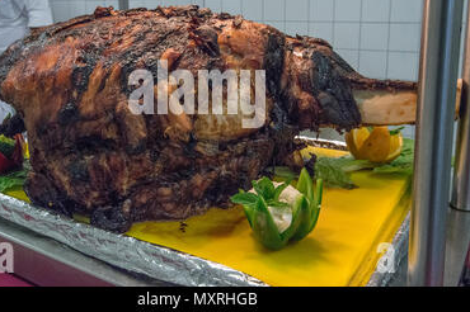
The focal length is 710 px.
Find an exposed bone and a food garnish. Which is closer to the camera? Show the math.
Exposed bone: pixel (393, 105), depth ≈ 96.9 cm
Food garnish: pixel (281, 209), depth ≈ 86.9 cm
Compare the depths: 86.9 < 96.9
Closer to the camera: food garnish
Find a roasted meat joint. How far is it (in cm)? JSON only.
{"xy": [173, 108], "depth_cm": 91.9}
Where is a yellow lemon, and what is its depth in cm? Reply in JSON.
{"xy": [374, 143], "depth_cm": 111.2}
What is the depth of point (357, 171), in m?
1.109
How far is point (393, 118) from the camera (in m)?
0.974
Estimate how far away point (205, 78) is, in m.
0.928
